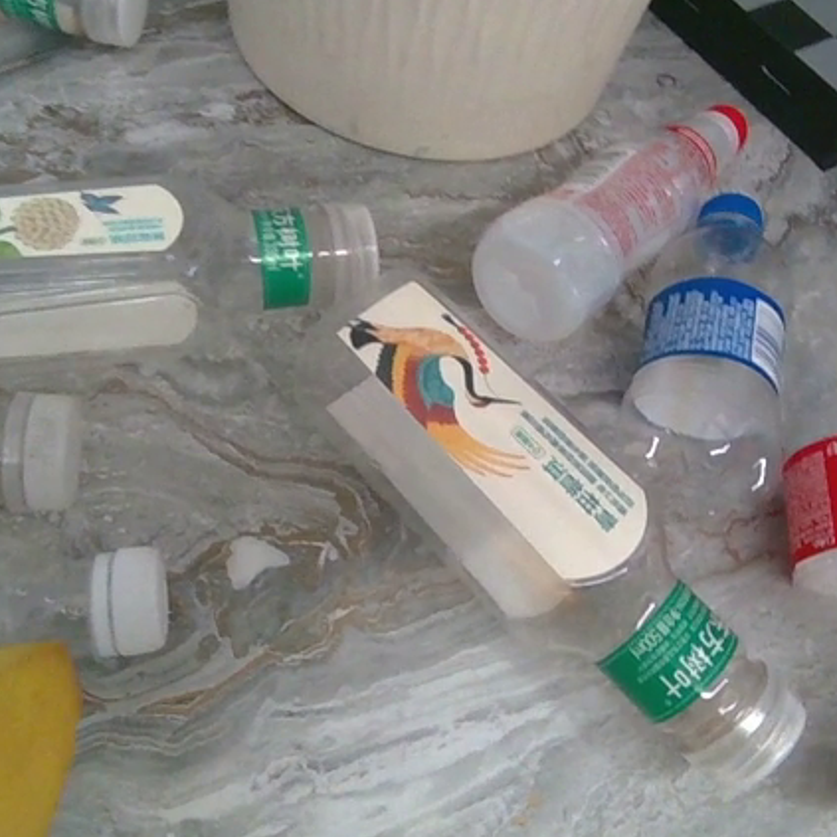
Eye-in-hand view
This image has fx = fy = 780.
A tray lid slides in from the camera's right side. Which is hidden last: the bird-label bottle at pixel (481, 460) or the blue-and-white label at pixel (727, 319)? Answer: the bird-label bottle
If the blue-and-white label at pixel (727, 319) were exchanged with the bird-label bottle at pixel (481, 460), would the blue-and-white label at pixel (727, 319) have to travel rightward in the camera's view? Answer: no
